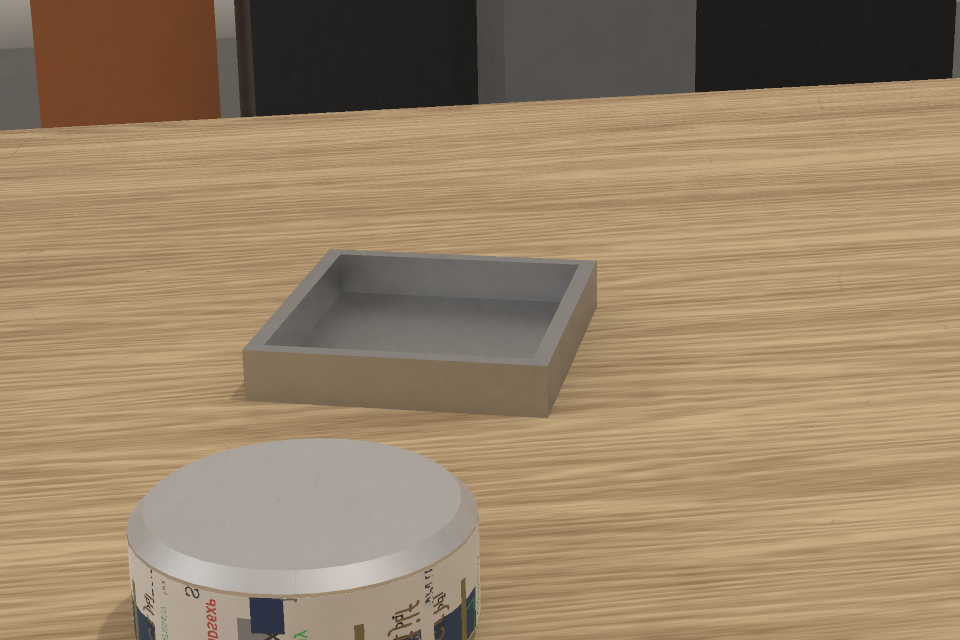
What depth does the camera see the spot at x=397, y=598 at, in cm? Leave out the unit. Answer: 48.2
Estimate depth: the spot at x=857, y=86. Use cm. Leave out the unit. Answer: 105.6
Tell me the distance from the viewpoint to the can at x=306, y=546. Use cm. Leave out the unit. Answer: 48.7
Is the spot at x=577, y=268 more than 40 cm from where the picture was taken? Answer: Yes.
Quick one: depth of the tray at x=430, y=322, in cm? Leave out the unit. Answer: 72.6
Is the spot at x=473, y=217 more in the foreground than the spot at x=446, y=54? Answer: Yes.
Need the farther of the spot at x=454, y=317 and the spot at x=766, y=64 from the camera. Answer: spot at x=766, y=64
